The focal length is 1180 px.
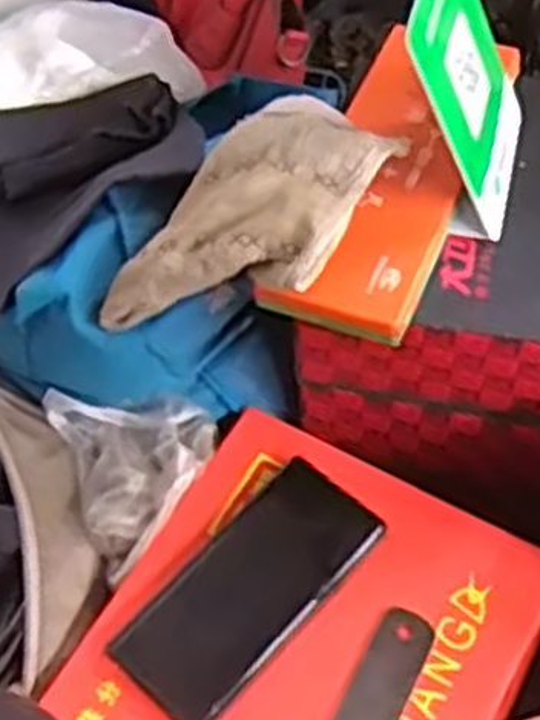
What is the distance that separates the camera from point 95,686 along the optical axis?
0.67 meters

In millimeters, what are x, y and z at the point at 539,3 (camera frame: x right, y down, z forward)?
(222, -292, 948)

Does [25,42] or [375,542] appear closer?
[375,542]

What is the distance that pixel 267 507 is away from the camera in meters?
0.72

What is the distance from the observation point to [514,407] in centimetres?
70.3

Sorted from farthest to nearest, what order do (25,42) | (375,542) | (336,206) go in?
(25,42), (375,542), (336,206)

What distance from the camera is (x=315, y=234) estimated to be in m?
0.63

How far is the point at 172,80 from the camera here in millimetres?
819

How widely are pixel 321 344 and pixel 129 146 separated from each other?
186mm

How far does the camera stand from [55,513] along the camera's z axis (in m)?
0.73

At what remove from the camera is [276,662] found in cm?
67.2

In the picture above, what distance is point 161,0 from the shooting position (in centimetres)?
96.8

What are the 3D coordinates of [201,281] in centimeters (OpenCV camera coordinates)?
(-3.8, -4.4, 65.7)

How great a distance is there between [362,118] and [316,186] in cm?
11.0

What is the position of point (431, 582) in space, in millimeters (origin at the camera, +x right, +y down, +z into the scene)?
(92, 125, 690)

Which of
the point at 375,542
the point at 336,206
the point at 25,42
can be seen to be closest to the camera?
the point at 336,206

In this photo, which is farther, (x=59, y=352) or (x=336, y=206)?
(x=59, y=352)

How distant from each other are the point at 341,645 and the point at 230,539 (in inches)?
3.46

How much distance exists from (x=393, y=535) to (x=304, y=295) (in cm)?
15.9

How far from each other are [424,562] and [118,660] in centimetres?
18.0

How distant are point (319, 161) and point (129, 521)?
241mm

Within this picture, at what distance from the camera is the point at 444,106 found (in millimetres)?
627
